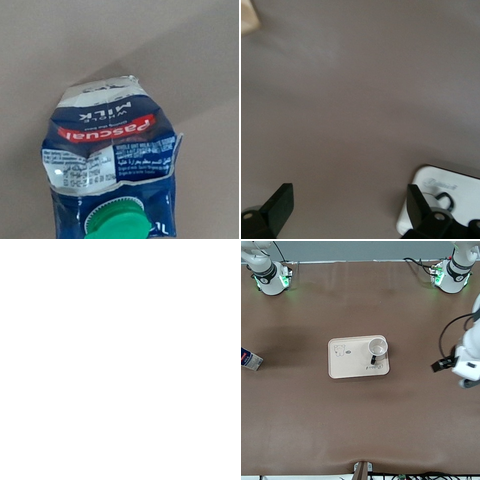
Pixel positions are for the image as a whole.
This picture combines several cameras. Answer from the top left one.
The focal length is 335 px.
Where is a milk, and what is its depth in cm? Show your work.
Pixel: (111, 168)
Opposite edges: (47, 178), (176, 156)
Apparent size = sqrt((176 - 47)**2 + (178 - 156)**2) = 131 px
True size ~ 6.2 cm
Depth = focal length * true size / apparent size = 335 * 6.2 / 131 = 15.9 cm
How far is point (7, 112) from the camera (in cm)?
35.4
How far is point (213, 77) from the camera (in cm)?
34.4
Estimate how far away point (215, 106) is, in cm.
35.6
